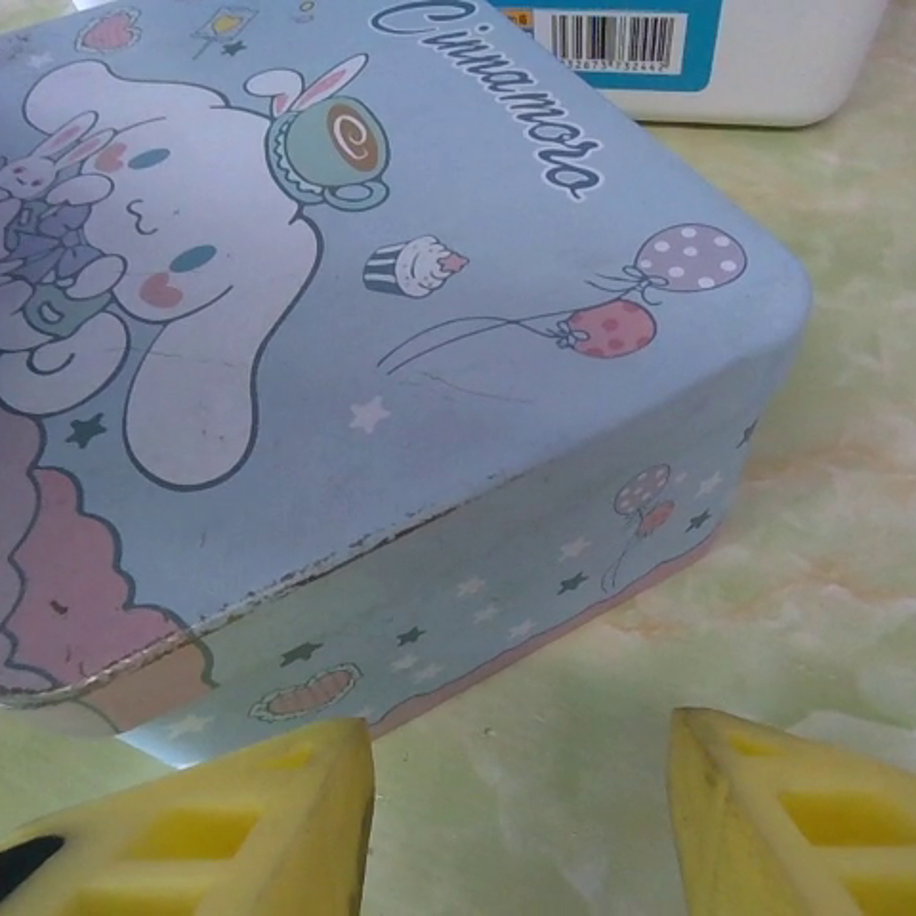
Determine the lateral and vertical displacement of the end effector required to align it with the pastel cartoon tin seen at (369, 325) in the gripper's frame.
2.3 cm left, 4.3 cm up

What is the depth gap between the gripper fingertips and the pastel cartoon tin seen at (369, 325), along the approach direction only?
4.4 cm

